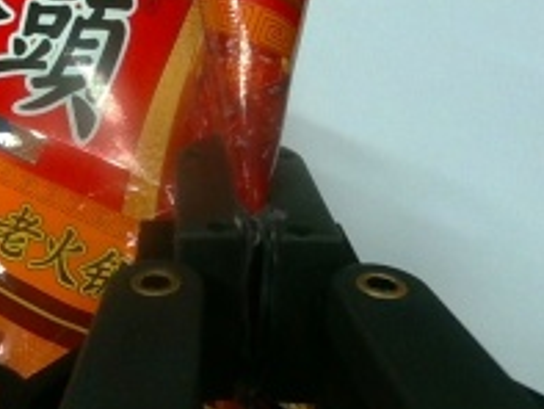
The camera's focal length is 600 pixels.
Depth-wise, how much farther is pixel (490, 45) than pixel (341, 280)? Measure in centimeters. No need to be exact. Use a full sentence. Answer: With pixel (341, 280) set to zero depth, pixel (490, 45) sits at 18cm.
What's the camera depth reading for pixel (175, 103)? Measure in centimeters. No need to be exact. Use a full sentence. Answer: By my estimate, pixel (175, 103) is 11cm from the camera.
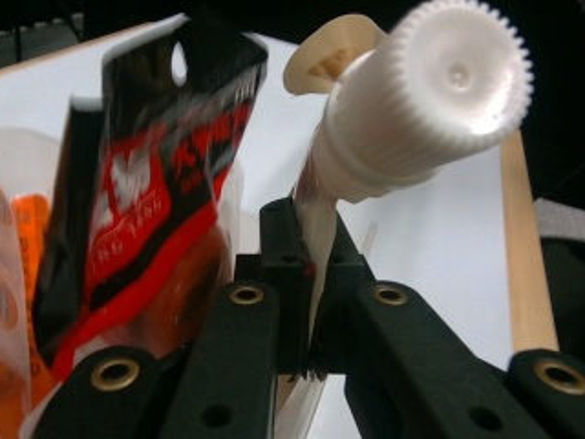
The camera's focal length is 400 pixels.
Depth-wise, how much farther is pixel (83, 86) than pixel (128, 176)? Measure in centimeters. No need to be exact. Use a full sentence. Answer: With pixel (128, 176) set to zero depth, pixel (83, 86) sits at 32cm.
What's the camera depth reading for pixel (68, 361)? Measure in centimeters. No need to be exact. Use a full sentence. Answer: By my estimate, pixel (68, 361) is 8cm from the camera.
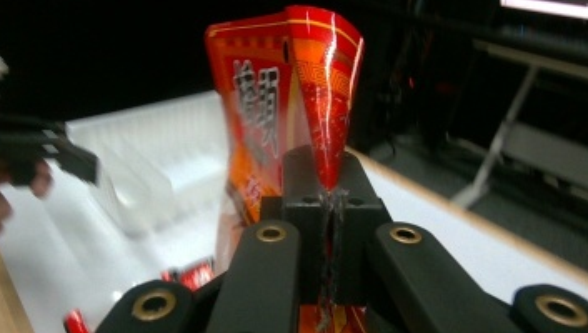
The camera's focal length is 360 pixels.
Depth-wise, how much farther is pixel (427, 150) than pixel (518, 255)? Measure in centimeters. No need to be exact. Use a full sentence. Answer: With pixel (518, 255) set to zero depth, pixel (427, 150) sits at 162cm.
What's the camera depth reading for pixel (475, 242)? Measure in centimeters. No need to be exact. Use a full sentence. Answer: By my estimate, pixel (475, 242) is 50cm from the camera.
